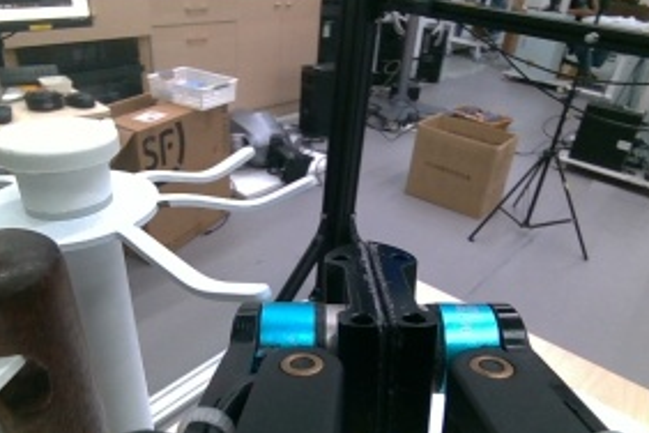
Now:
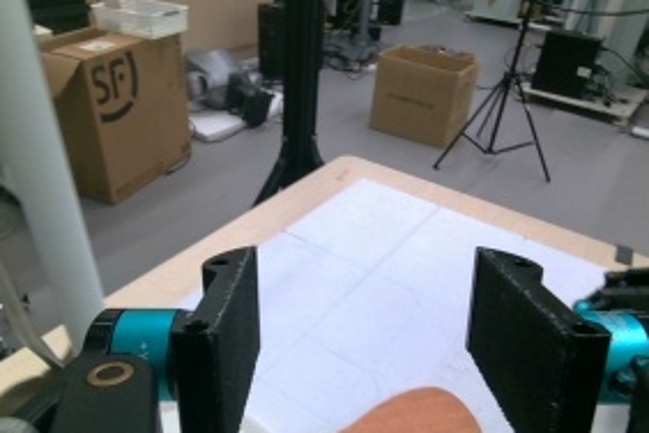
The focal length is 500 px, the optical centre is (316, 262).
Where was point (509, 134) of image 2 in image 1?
[547, 209]
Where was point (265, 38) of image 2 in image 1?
[307, 96]
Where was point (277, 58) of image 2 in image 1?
[318, 119]
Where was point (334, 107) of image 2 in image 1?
[371, 168]
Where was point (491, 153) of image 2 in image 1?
[527, 226]
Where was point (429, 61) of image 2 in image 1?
[468, 132]
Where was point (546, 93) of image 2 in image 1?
[584, 163]
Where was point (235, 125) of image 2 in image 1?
[274, 185]
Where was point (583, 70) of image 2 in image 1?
[623, 143]
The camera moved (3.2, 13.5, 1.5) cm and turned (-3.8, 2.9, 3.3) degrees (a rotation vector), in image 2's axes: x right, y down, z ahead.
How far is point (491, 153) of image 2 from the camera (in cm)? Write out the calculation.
Same point in image 1: (527, 226)
Lens distortion: small
Without the rotation = (527, 226) rotated by (3.8, -2.9, -3.3) degrees = (496, 182)
Disparity in y = 182 - 153 = 29 px
Pixels from centre = 182 - 262 = -80 px
Depth = (focal length × move down - pixels from centre × move ahead) / disparity = (500 × 13.5 - (-80) × 1.5) / 29 = (6750 - (-120)) / 29 = 6870 / 29 = 236.9 cm
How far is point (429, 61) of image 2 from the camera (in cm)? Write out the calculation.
Same point in image 1: (468, 132)
Lens distortion: small
Without the rotation = (468, 132) rotated by (3.8, -2.9, -3.3) degrees = (435, 90)
Disparity in y = 90 - 61 = 29 px
Pixels from centre = 90 - 262 = -172 px
Depth = (focal length × move down - pixels from centre × move ahead) / disparity = (500 × 13.5 - (-172) × 1.5) / 29 = (6750 - (-258)) / 29 = 7008 / 29 = 241.7 cm
